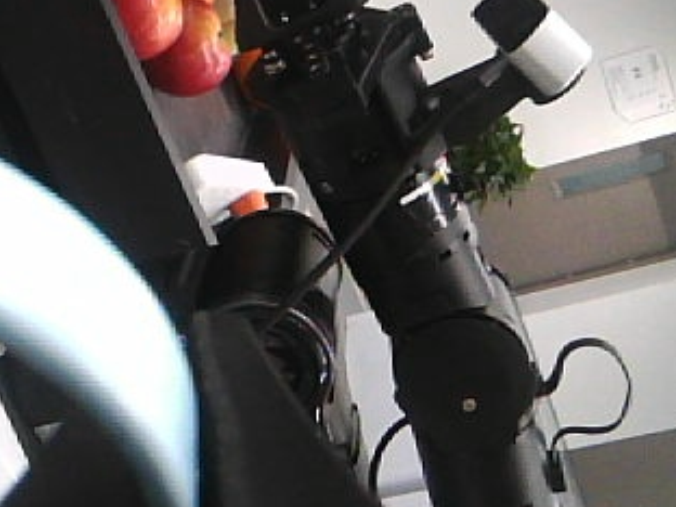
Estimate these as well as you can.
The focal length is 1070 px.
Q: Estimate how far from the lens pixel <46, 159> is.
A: 86.9 cm.
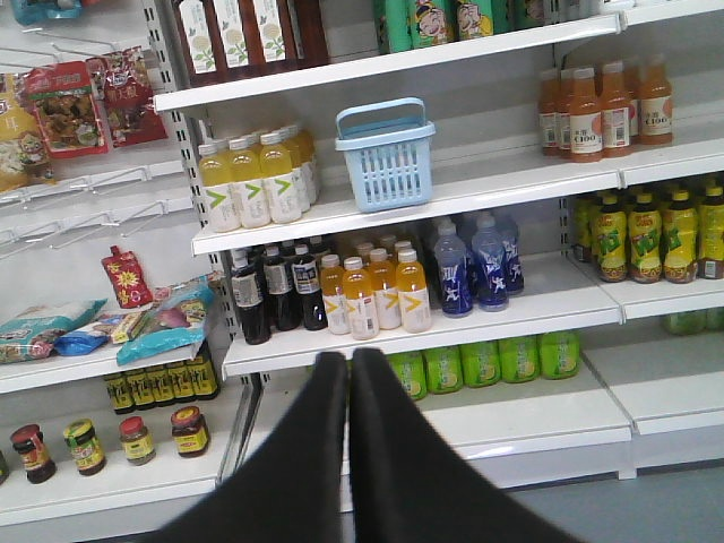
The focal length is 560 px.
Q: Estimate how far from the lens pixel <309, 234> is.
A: 115.6 cm.
